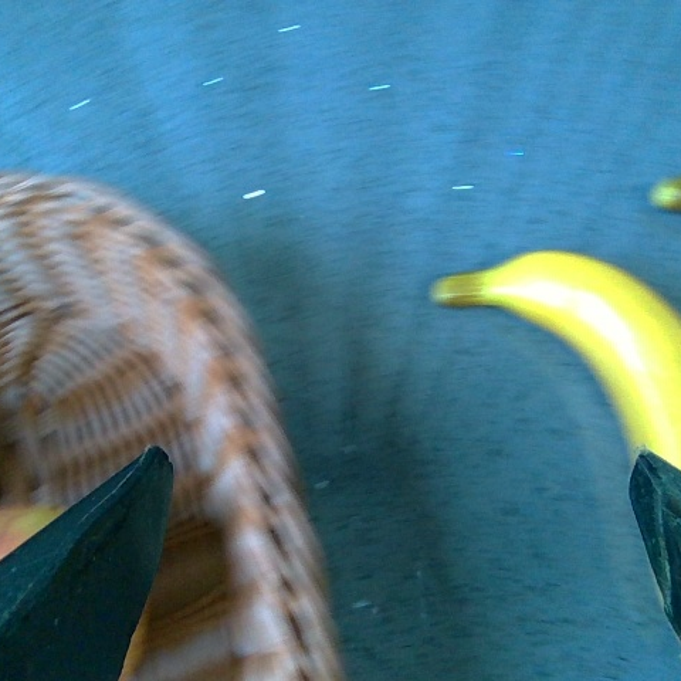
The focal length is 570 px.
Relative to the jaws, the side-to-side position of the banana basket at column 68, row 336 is 133mm left.
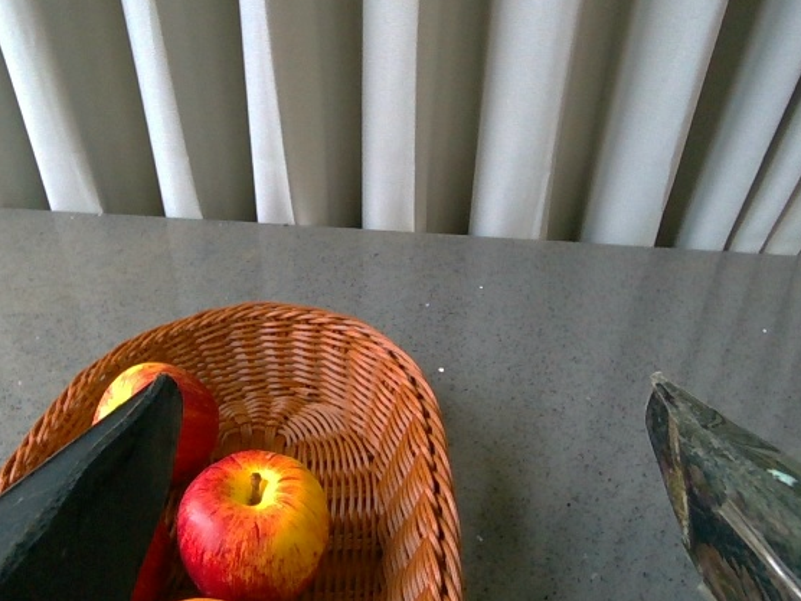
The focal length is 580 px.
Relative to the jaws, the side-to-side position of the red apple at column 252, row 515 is 55mm left.
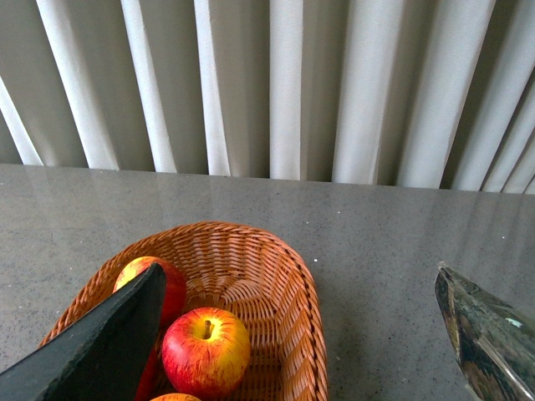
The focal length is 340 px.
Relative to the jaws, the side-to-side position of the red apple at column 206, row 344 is 56mm left.
